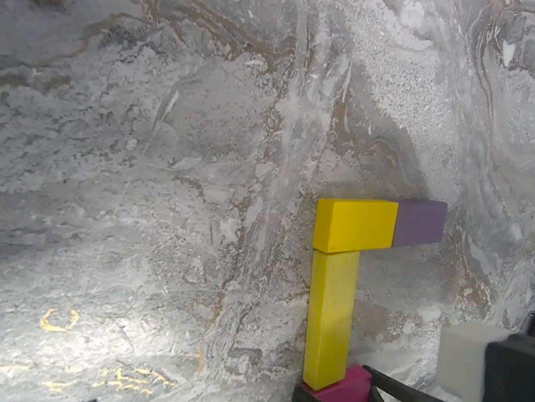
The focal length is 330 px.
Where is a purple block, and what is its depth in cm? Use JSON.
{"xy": [420, 217], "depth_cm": 23.7}
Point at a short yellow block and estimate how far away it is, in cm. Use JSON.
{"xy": [355, 224], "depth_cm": 20.4}
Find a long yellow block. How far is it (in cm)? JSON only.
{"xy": [332, 268], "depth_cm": 20.3}
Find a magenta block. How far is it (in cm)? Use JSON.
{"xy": [345, 396], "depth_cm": 23.5}
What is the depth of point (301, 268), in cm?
20.9
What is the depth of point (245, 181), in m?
0.175
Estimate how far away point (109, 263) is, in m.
0.149
